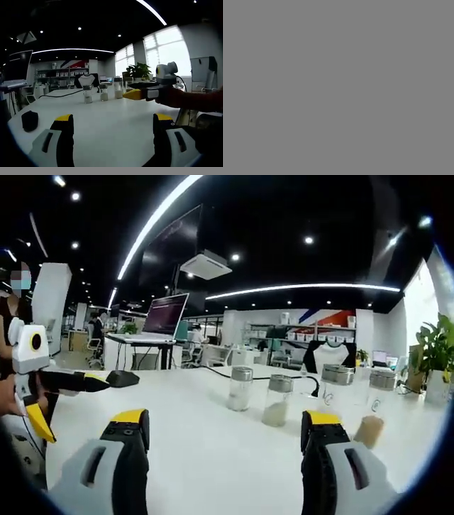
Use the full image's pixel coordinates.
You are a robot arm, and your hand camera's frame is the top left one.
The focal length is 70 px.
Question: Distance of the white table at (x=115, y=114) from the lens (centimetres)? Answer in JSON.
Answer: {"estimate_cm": 22.0}

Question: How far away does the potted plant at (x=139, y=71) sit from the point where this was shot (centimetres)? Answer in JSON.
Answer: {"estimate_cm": 100.6}

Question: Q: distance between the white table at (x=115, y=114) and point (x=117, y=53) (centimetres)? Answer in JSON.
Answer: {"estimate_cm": 462.1}

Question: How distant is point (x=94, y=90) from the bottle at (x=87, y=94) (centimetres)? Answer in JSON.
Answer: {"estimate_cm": 49.3}

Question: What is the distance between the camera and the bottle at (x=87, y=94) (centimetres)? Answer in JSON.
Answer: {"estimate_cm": 33.8}

